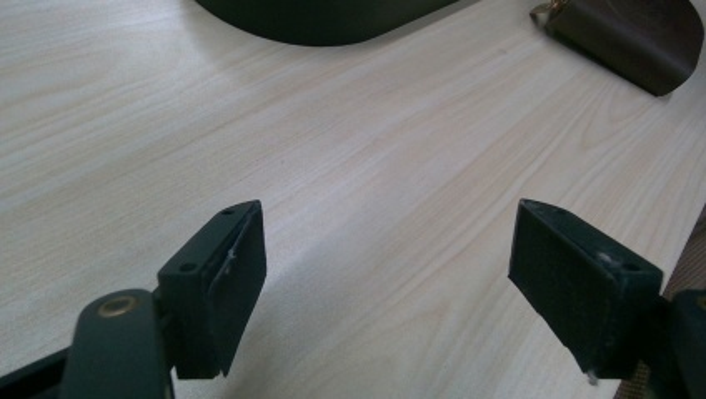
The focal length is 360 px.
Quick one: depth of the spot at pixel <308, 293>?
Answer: The spot at pixel <308, 293> sits about 13.7 cm away.
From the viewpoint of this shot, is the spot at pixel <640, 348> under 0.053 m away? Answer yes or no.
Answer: No
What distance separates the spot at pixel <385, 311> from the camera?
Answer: Close to 14.1 cm.
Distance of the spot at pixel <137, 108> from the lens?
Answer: Looks like 15.7 cm.
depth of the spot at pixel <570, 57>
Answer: It's about 25.7 cm away.
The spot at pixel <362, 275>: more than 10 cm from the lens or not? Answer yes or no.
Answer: Yes
